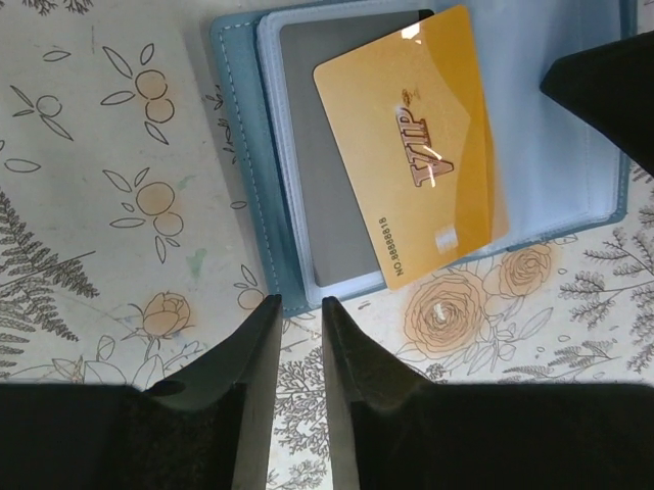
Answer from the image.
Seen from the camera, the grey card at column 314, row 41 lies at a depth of 13.3 cm.
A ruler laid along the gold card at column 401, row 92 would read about 8.3 cm.
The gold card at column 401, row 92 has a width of 5.3 cm.
